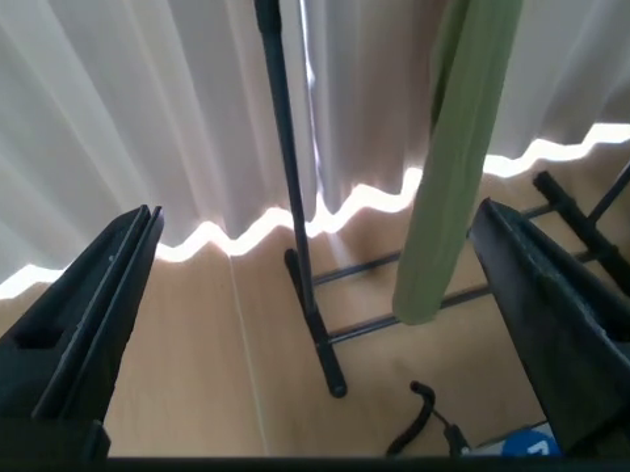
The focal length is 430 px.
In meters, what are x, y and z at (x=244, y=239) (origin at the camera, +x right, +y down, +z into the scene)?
(-0.204, 0.010, 1.235)

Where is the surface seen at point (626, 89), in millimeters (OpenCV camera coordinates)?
(825, -390, 1206)

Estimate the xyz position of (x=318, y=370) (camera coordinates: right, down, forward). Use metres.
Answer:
(0.005, 0.316, 1.018)

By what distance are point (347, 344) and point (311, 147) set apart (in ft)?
1.563

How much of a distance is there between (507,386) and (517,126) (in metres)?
0.670

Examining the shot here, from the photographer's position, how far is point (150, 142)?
2.997 ft

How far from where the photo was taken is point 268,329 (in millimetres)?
1086

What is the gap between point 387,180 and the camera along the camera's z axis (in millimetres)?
1218

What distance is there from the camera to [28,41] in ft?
2.218

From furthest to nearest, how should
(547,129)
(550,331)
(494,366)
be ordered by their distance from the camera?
1. (547,129)
2. (494,366)
3. (550,331)

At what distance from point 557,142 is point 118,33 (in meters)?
1.193

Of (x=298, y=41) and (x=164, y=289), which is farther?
(x=164, y=289)

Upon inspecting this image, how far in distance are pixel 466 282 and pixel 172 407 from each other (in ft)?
2.557

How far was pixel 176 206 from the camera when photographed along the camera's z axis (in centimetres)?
110.1

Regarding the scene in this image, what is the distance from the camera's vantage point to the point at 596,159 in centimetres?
130.5

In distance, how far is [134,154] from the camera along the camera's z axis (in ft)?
2.978

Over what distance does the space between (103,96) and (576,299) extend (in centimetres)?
85.6

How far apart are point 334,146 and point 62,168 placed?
607 millimetres

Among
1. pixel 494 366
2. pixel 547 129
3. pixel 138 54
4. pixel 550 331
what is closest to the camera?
pixel 550 331

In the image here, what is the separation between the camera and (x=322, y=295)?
1.121m

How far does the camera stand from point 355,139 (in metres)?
1.047

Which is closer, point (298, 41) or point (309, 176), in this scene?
point (298, 41)

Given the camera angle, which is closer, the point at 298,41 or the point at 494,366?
the point at 298,41
